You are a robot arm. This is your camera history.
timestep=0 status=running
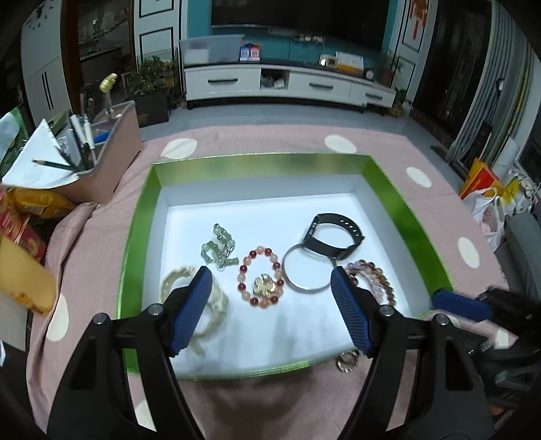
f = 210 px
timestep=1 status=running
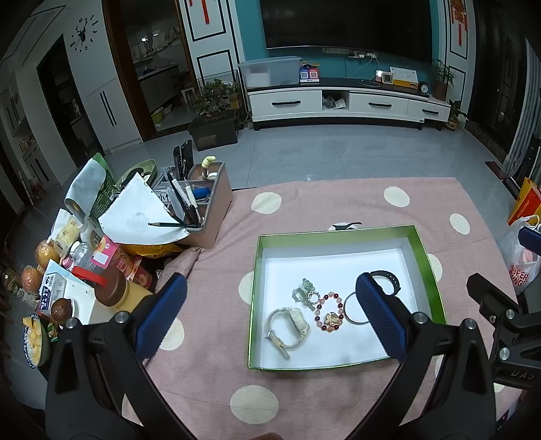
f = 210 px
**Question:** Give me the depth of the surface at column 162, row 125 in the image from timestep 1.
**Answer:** 243.3 centimeters

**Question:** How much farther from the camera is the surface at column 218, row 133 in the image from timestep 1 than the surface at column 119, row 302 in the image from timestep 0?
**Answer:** 147.6 centimeters

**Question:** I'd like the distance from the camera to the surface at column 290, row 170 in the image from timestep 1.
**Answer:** 130.2 centimeters

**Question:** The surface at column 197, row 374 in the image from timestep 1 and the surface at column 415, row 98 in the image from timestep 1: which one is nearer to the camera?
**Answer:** The surface at column 197, row 374 in the image from timestep 1

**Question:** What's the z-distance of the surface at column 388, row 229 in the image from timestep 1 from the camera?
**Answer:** 31.1 centimeters

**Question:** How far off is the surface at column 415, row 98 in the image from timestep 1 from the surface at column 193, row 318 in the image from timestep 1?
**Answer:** 218.0 centimeters

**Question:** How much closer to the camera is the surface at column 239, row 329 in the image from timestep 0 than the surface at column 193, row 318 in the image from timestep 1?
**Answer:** 14.6 centimeters

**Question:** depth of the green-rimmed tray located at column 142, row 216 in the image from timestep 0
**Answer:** 16.9 centimeters

